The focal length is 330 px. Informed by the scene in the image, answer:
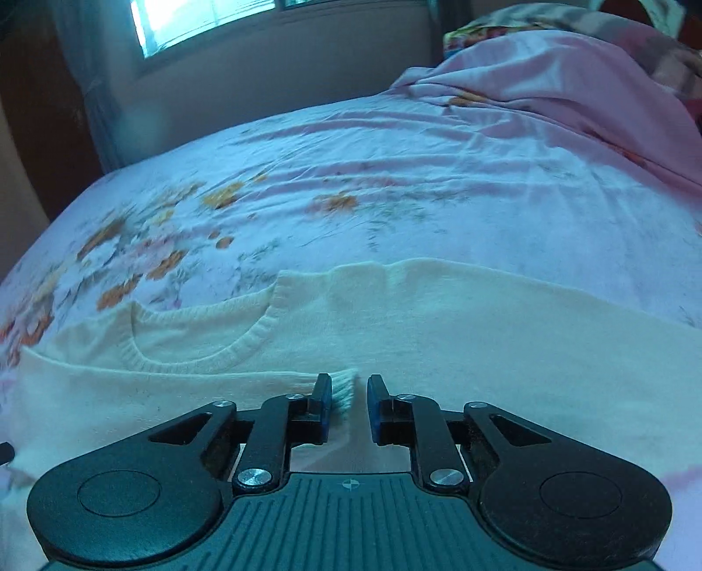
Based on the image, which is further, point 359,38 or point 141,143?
point 141,143

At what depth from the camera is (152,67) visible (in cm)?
117.7

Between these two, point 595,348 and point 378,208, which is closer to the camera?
point 595,348

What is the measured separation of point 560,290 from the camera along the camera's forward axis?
20.1cm

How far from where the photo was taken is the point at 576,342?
17.0 centimetres

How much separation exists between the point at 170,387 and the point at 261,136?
2.095 ft

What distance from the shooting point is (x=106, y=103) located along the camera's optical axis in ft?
3.833

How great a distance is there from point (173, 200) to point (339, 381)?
0.472 metres

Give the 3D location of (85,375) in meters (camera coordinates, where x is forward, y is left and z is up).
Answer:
(0.210, 0.230, -0.063)

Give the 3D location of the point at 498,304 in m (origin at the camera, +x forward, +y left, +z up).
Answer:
(0.202, -0.098, -0.001)

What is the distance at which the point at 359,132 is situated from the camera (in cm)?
52.7

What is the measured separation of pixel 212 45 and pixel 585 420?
1.906 meters

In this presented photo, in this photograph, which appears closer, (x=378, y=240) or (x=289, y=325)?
(x=289, y=325)

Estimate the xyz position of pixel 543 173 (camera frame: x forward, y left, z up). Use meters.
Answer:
(0.323, -0.233, 0.156)

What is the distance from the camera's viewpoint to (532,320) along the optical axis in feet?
0.618

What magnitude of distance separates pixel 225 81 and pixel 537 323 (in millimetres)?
1762

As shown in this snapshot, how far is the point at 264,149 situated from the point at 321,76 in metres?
1.113

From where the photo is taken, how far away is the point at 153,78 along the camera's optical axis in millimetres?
1215

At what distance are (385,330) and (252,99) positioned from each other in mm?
1650

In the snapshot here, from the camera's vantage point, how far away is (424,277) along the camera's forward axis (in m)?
0.229

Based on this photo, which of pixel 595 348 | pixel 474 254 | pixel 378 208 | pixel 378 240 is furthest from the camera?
pixel 378 208

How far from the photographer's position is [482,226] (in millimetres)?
267

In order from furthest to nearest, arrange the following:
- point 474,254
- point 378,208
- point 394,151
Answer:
point 394,151, point 378,208, point 474,254
